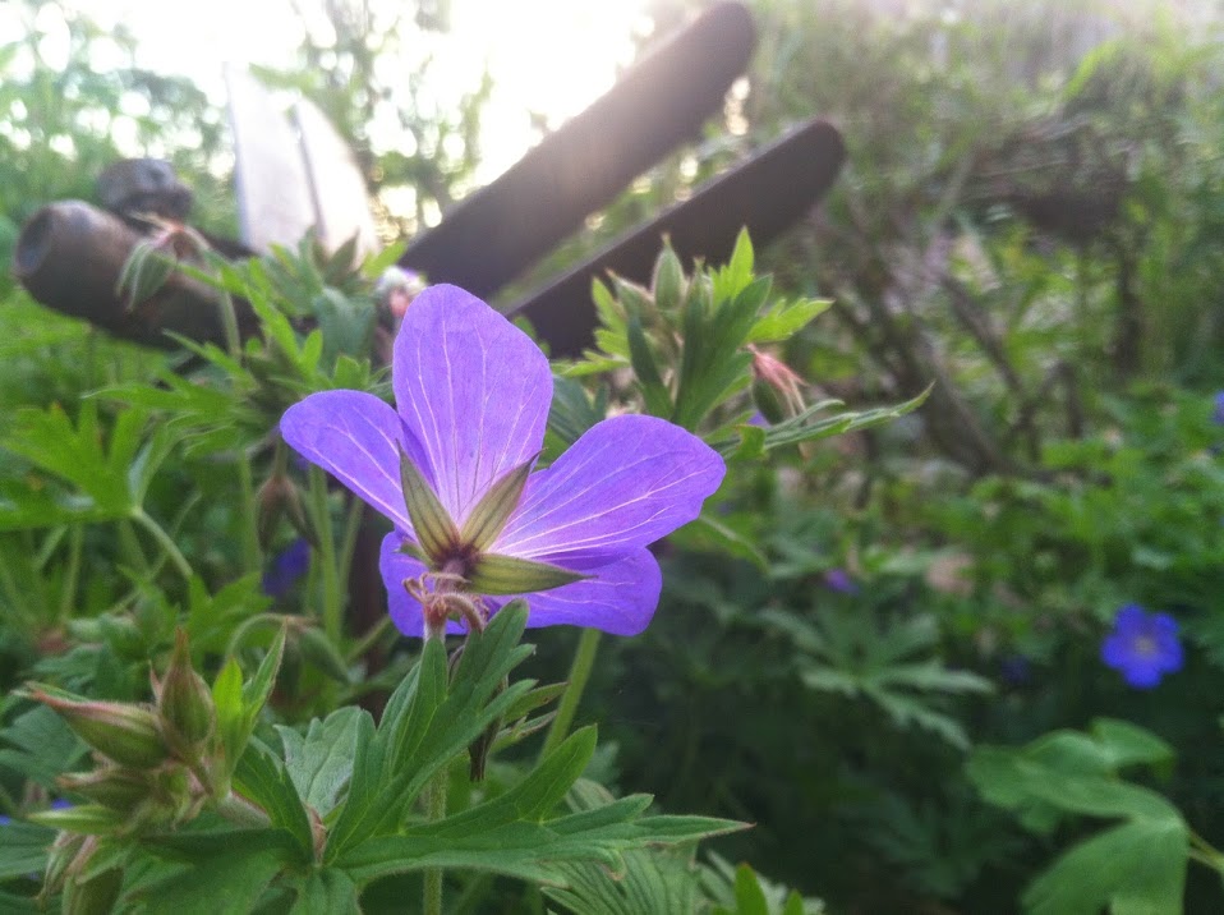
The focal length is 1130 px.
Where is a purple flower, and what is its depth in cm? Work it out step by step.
Location: (496, 486)
Edges: (316, 394), (657, 566)
Apparent size = sqrt((657 - 316)^2 + (566 - 394)^2) = 382 px
Actual size: about 3.9 cm
Distance from the camera = focal length * actual size / apparent size = 1130 * 3.9 / 382 = 11.5 cm
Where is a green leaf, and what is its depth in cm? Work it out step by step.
Location: (528, 842)
Edges: (336, 861), (739, 823)
Apparent size = sqrt((739 - 336)^2 + (861 - 823)^2) = 405 px
Actual size: about 3.9 cm
Distance from the camera = focal length * actual size / apparent size = 1130 * 3.9 / 405 = 10.9 cm
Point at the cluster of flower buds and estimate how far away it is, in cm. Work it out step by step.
Location: (133, 766)
Edges: (46, 891), (197, 674)
Apparent size = sqrt((197 - 46)^2 + (891 - 674)^2) = 264 px
Actual size: about 2.4 cm
Distance from the camera = focal length * actual size / apparent size = 1130 * 2.4 / 264 = 10.3 cm
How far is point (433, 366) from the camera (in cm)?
11.2
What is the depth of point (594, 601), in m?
0.12
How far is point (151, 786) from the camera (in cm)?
10.4
